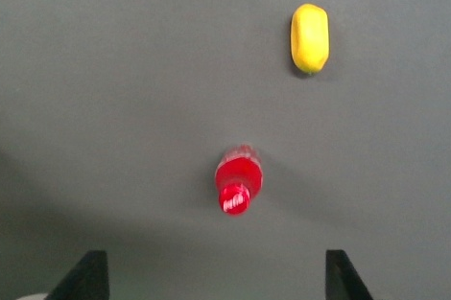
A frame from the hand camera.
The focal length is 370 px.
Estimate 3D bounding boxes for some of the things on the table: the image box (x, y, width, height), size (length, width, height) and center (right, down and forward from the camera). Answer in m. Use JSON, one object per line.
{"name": "red bottle", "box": [215, 145, 48, 71], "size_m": [0.046, 0.042, 0.188], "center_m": [0.016, 0.020, 0.417]}

